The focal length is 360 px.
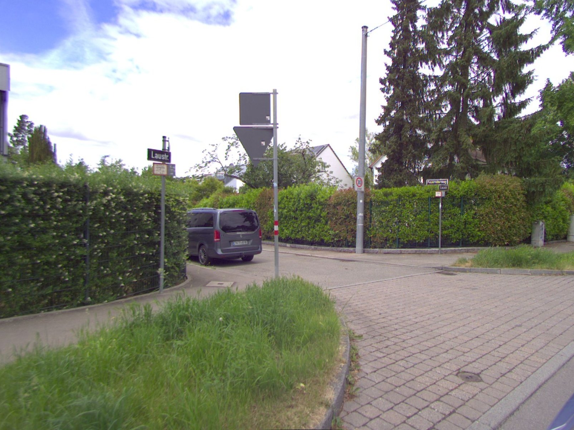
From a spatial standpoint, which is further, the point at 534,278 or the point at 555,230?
the point at 555,230

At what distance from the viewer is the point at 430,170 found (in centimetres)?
1668

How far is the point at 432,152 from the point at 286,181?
33.2 feet

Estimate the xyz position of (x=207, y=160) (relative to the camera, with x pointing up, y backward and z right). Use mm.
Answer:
(3414, -23288, -5095)

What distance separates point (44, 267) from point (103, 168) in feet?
5.00

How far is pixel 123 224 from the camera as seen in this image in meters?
5.89

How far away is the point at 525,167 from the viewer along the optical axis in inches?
644

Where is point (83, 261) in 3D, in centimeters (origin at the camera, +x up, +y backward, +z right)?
(-71, -578, -319)

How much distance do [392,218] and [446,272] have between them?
4.55m

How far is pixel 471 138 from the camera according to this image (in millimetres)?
14257

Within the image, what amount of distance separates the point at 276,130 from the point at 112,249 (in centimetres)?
340

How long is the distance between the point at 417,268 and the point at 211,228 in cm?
672

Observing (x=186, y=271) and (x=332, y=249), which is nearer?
(x=186, y=271)

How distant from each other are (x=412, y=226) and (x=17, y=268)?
12.4 metres

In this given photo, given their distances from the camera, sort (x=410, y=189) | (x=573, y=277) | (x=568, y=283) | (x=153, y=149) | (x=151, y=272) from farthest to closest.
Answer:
(x=410, y=189) > (x=573, y=277) > (x=568, y=283) > (x=151, y=272) > (x=153, y=149)

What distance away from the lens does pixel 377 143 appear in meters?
16.8

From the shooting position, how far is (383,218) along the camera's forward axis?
14517mm

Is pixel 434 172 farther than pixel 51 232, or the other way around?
pixel 434 172

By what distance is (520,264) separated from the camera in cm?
997

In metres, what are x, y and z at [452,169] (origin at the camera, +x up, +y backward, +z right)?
(1.97, -15.53, 7.43)

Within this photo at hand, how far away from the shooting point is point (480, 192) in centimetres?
1396

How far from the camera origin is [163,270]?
21.9 feet

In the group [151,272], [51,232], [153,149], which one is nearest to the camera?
[51,232]
